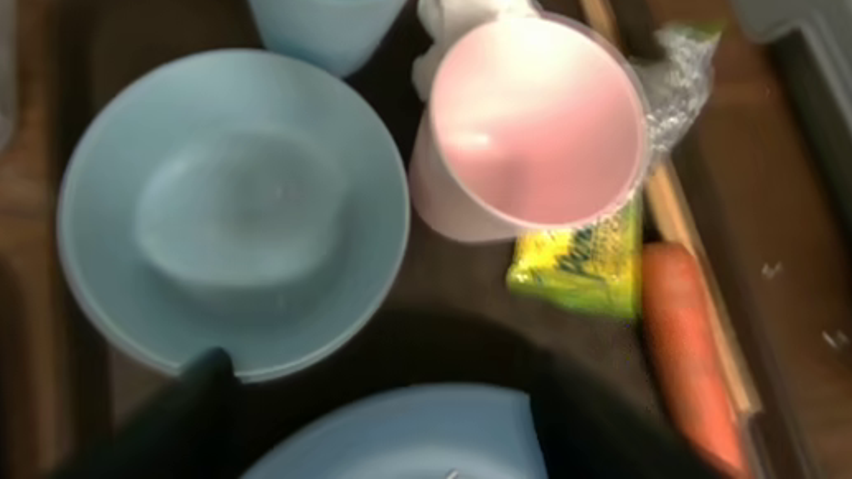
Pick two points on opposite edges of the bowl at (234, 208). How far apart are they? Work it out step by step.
Physical size ≈ 12.3 cm
Edges: (60, 200), (407, 227)
Size in the image = sqrt((407 - 60)^2 + (227 - 200)^2) = 348 px
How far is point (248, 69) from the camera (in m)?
0.218
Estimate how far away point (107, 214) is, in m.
0.199
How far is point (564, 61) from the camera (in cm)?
19.4
